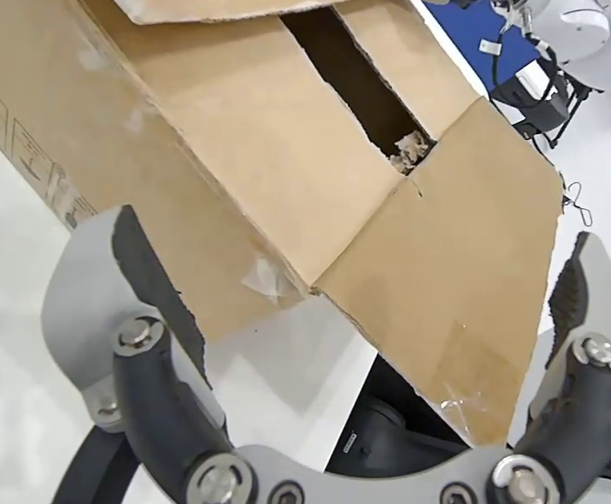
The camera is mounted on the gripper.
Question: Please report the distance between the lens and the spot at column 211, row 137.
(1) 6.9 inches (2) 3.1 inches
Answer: 1

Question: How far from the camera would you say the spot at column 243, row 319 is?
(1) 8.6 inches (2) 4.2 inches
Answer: 1

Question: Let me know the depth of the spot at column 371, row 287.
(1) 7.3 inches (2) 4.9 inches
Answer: 1

